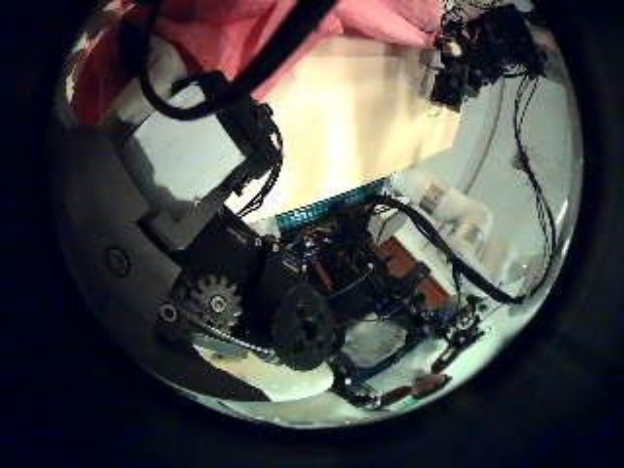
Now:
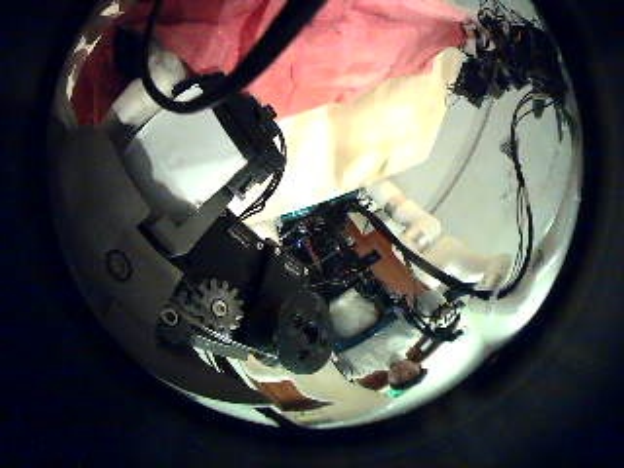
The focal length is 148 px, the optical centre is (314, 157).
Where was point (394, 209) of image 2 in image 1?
[437, 204]
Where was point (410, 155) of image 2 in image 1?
[439, 133]
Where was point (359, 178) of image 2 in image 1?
[390, 157]
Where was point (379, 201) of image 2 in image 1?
[411, 196]
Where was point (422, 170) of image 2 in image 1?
[438, 166]
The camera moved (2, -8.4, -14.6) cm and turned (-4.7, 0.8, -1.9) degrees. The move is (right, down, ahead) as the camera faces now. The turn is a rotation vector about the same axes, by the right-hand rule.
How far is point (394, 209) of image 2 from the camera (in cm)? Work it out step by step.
In image 1: (437, 204)
Lens distortion: too large to triangulate
Depth by eye ≈ 44.3 cm
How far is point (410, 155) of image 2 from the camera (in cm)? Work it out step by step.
In image 1: (439, 133)
Lens distortion: too large to triangulate
Depth by eye ≈ 52.6 cm
